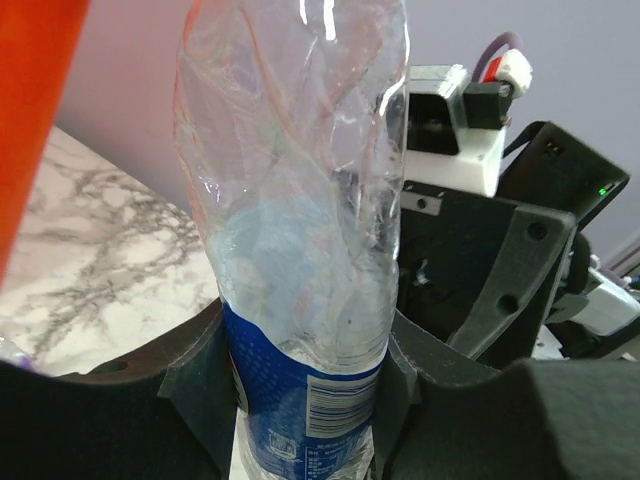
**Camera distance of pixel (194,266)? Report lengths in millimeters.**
628

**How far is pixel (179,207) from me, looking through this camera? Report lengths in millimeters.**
752

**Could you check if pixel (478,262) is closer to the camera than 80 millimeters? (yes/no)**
No.

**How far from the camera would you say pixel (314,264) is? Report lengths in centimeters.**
8.8

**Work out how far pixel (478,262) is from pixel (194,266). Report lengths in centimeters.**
52.4

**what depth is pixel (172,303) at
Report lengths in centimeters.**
55.0

